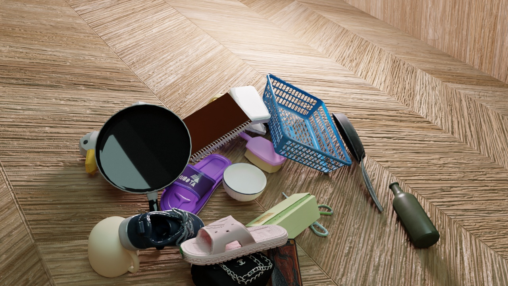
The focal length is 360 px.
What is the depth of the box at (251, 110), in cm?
118.8
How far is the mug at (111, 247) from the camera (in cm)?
73.6
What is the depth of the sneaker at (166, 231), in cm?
75.6
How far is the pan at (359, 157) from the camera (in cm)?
114.2
